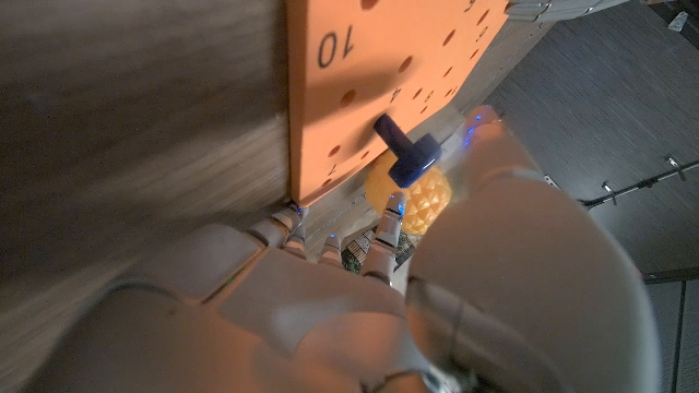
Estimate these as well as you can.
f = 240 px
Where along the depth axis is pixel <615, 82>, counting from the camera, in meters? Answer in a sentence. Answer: Pixel <615, 82> is at a depth of 1.282 meters.
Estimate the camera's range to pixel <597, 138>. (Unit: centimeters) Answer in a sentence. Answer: Pixel <597, 138> is at a depth of 142.1 centimeters.
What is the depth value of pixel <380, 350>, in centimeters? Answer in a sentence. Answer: The estimated depth of pixel <380, 350> from the camera is 6.0 centimeters.
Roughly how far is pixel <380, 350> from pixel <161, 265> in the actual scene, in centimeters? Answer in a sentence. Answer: In the real scene, pixel <380, 350> and pixel <161, 265> are separated by 5.8 centimeters, point to point.
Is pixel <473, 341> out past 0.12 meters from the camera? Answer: No.
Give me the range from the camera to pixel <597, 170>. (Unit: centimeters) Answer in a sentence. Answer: The z-distance from the camera to pixel <597, 170> is 148.8 centimeters.
